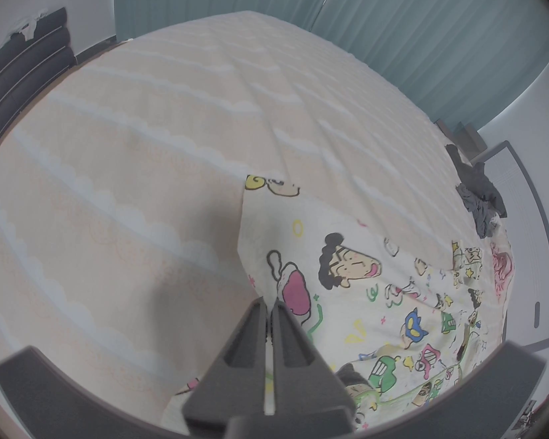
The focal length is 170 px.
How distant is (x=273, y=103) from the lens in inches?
7.63

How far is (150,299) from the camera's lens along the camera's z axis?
0.289ft

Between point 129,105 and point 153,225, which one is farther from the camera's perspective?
point 129,105

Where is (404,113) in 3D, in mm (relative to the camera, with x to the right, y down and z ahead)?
(486, -382, 476)

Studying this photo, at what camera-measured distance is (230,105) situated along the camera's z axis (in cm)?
17.0

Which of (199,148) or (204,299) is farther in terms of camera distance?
(199,148)

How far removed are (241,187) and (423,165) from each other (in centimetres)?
44.7

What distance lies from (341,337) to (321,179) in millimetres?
142

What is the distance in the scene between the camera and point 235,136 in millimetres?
155

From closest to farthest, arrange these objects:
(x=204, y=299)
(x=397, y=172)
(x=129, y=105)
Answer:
1. (x=204, y=299)
2. (x=129, y=105)
3. (x=397, y=172)

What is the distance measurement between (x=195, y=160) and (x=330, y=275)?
0.142 meters

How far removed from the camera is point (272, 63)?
0.246m

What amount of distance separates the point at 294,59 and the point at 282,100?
0.220m

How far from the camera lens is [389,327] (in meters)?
0.125

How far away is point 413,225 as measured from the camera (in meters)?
0.211

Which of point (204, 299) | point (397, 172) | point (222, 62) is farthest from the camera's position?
point (397, 172)

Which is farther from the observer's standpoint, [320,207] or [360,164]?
[360,164]

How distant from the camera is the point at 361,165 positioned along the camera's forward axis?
8.33 inches

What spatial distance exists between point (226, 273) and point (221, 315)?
0.027 metres

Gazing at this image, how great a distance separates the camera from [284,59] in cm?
27.8

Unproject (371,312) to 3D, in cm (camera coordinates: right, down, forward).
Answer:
(8.1, 7.8, 12.4)

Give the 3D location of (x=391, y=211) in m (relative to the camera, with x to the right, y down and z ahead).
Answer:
(0.154, -0.009, 0.201)

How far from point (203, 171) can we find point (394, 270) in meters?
0.193
